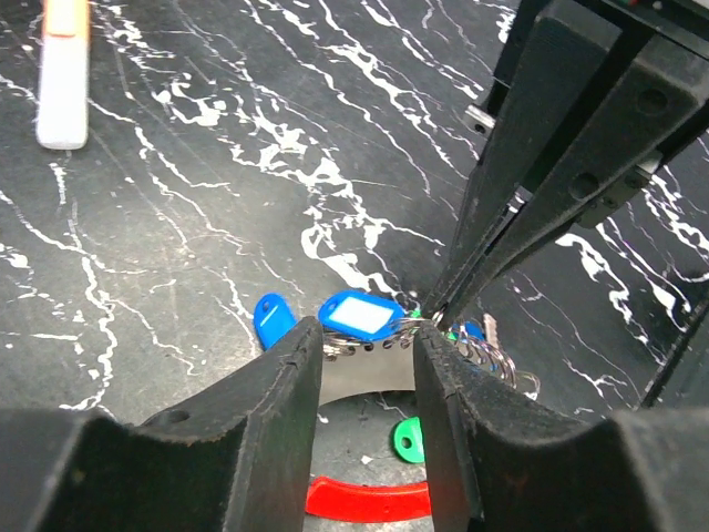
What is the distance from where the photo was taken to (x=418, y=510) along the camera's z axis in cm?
22.4

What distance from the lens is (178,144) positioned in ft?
0.961

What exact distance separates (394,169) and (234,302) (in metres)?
0.143

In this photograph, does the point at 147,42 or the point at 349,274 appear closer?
the point at 349,274

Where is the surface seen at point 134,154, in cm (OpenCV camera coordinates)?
(-12.7, -6.5, 28.2)

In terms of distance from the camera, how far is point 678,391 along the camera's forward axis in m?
0.308

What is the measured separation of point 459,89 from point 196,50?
19.9 cm

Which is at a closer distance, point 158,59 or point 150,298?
point 150,298

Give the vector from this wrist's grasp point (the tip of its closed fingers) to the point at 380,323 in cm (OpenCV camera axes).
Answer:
(0.8, 0.5, 5.5)

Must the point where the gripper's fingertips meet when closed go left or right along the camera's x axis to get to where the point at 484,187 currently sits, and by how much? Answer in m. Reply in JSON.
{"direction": "right", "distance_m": 0.043}

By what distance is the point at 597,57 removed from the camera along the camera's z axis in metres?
0.130

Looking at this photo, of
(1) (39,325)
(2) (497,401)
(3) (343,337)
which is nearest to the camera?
(2) (497,401)

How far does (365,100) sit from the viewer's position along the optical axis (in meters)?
0.350

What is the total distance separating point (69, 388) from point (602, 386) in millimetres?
294

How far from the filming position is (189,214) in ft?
0.899

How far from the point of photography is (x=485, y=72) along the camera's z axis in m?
0.402

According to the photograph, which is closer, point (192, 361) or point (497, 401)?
point (497, 401)

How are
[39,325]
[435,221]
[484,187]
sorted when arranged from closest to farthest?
[484,187], [39,325], [435,221]

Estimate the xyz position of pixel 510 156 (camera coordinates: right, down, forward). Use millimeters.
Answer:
(53, -37, 162)

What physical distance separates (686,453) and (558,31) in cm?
13.3

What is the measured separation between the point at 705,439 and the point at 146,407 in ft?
0.768

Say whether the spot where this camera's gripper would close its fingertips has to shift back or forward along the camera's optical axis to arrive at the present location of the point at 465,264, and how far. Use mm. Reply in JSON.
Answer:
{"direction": "forward", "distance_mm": 32}

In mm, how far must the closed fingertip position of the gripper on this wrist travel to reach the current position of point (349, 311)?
65

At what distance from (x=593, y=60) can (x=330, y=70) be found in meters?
0.254

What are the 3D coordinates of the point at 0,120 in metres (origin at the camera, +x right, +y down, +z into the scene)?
(-0.196, -0.081, 0.271)

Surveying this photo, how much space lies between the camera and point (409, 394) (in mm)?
258

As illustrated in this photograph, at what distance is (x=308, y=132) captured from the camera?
32.2cm
